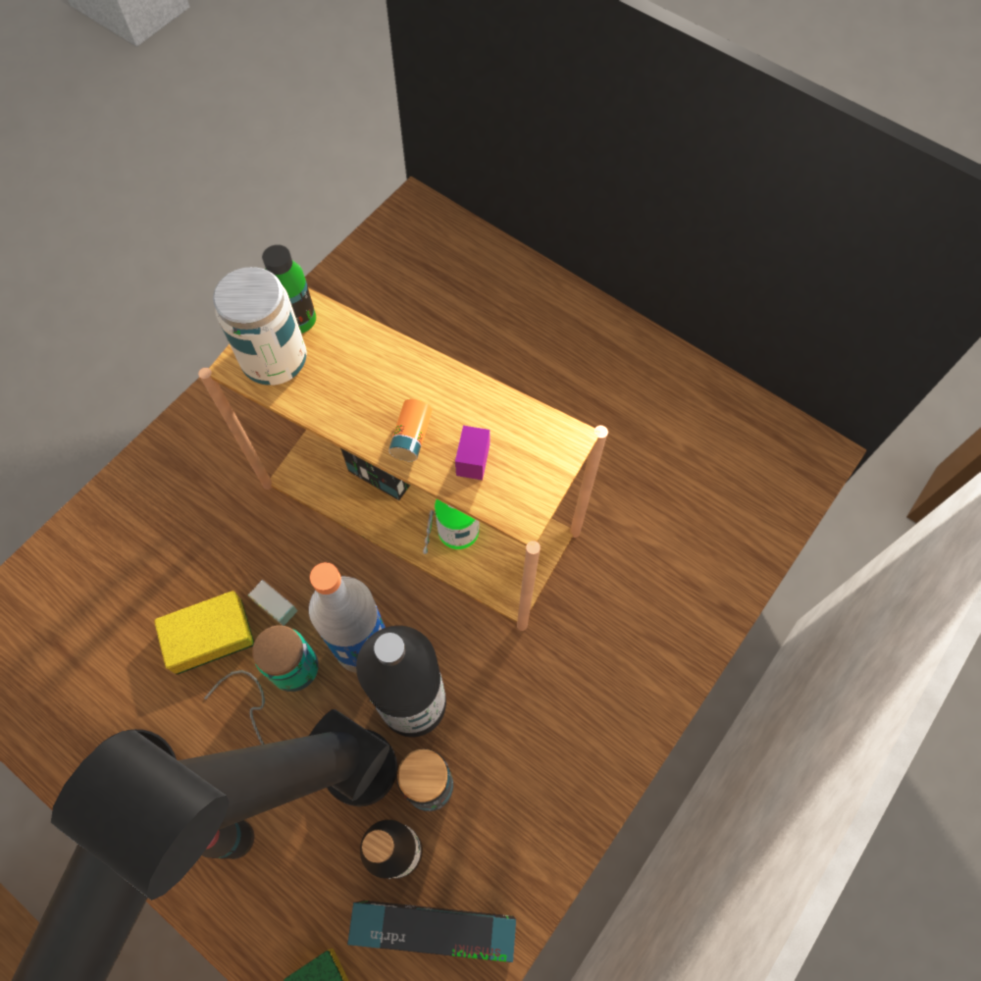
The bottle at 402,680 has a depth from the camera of 0.888 m.
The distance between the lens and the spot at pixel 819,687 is 1.279 m.
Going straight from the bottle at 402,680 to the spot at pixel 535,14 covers 0.829 m.
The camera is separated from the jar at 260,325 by 0.878 m.
